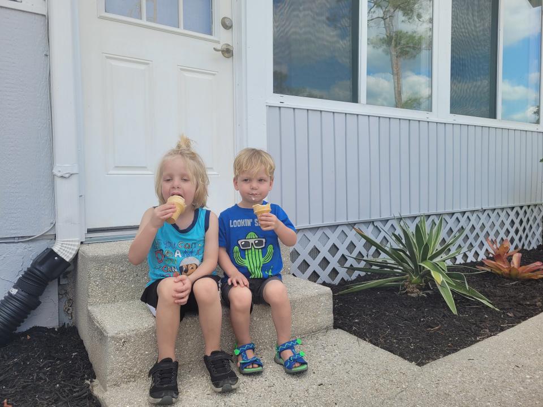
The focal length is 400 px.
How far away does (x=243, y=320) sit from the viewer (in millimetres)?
1950

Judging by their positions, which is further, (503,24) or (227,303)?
(503,24)

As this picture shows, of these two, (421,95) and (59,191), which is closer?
(59,191)

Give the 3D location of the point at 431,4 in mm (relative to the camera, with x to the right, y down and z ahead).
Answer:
(1754, -2189, 4355)

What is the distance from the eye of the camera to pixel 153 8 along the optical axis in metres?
2.78

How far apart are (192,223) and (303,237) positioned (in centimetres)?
165

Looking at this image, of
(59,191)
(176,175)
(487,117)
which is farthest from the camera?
(487,117)

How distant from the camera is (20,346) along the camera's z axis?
209cm

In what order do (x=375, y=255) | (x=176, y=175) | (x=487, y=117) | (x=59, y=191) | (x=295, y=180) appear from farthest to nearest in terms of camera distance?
1. (x=487, y=117)
2. (x=375, y=255)
3. (x=295, y=180)
4. (x=59, y=191)
5. (x=176, y=175)

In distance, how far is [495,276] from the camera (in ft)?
12.1

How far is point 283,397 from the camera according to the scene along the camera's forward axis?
169 centimetres

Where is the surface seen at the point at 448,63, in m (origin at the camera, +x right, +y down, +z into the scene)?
(2.00, -1.58, 4.46)

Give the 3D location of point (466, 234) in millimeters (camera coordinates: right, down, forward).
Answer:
(2371, 381, 4812)

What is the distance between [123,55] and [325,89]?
1741 millimetres

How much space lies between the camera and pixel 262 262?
2.14m

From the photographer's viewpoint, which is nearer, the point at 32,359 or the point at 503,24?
the point at 32,359

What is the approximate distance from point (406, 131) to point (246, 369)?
3130 mm

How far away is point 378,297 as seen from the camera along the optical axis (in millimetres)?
2996

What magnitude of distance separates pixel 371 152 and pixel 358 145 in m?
0.19

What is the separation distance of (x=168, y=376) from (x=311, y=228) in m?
2.04

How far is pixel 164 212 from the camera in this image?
1693mm

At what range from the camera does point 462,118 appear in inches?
183

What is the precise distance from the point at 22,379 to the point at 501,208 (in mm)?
5422
